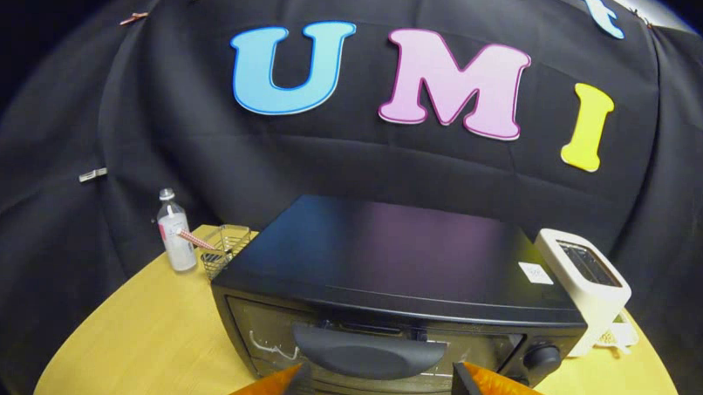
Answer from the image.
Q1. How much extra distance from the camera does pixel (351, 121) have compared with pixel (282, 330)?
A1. Something like 49.7 cm.

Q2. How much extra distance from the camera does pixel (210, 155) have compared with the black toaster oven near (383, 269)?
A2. Something like 51.7 cm.

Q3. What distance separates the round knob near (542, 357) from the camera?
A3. Around 15.3 cm.

